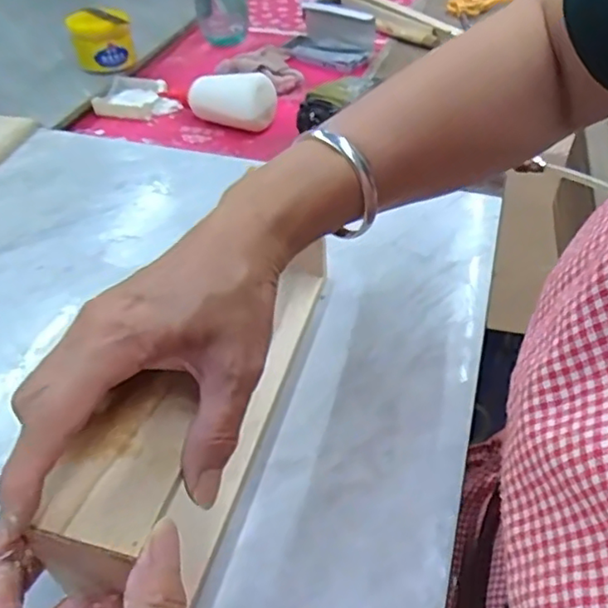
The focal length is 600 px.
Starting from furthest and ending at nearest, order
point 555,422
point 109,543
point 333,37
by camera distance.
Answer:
point 333,37, point 109,543, point 555,422

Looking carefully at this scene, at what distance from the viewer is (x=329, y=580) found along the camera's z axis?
32.9 centimetres

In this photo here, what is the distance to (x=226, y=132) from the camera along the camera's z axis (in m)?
0.713

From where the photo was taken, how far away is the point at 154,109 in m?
0.762

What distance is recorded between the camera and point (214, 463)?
0.872 ft

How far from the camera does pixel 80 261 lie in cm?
51.9

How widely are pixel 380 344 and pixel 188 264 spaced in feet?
0.693

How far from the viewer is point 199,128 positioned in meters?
0.732

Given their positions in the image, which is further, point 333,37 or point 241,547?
point 333,37

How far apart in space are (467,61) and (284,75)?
52.8 cm

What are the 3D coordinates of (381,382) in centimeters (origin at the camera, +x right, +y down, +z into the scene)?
(5.4, 5.5, 42.0)

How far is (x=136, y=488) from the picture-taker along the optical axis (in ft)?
0.843

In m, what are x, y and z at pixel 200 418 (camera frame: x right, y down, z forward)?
(-0.045, 0.049, 0.264)

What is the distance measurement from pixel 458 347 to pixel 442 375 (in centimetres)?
2.8

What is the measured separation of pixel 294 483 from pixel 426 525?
80mm

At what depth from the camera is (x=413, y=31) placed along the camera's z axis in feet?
2.886

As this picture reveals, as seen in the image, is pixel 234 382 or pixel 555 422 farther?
pixel 234 382

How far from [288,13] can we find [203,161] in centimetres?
51.1

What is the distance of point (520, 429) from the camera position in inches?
7.28

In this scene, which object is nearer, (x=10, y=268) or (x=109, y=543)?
(x=109, y=543)

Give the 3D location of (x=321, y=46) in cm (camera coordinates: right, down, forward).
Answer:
(2.6, -37.8, 87.2)

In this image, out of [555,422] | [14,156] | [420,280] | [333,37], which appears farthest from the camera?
[333,37]

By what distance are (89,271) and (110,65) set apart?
40.7cm
